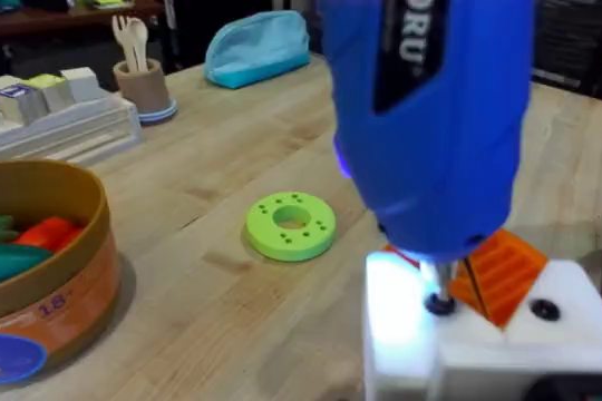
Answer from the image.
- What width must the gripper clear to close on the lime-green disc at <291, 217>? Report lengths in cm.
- 8.7 cm
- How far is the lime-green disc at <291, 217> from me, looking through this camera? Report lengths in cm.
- 42.5 cm
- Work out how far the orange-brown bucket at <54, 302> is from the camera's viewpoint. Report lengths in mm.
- 246 mm
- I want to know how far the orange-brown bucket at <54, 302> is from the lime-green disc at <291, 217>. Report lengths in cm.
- 22.0 cm
